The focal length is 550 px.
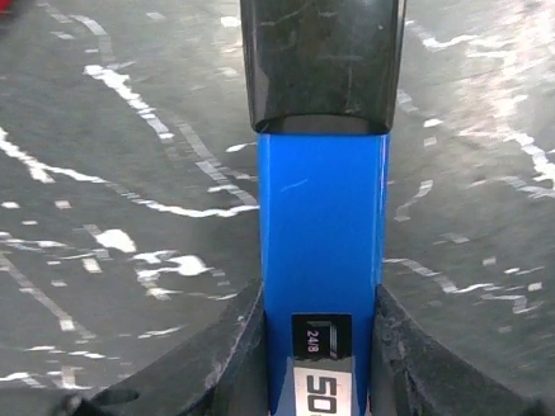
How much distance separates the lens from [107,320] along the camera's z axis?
17.0cm

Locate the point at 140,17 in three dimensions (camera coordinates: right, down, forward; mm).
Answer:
(-35, -49, 147)

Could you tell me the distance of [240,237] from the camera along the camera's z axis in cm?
16.0

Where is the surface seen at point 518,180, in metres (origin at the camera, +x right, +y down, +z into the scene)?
(0.068, -0.008, 0.150)

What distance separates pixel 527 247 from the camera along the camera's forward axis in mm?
155

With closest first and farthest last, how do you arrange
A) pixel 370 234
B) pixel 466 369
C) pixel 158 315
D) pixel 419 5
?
pixel 466 369, pixel 370 234, pixel 419 5, pixel 158 315

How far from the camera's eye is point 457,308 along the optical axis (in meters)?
0.161

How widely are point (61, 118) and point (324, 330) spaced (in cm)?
9.3

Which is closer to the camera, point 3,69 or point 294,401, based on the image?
point 294,401

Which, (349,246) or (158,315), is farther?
(158,315)

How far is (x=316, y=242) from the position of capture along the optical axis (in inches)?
4.26

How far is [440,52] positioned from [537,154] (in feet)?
0.130

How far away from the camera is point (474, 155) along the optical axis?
149 millimetres

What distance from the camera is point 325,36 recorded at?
0.092m

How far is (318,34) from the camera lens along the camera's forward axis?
0.092 m

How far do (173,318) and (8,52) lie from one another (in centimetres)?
8.6

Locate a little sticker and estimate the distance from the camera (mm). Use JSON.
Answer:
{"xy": [321, 378], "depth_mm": 119}

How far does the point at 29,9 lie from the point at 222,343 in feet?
0.343
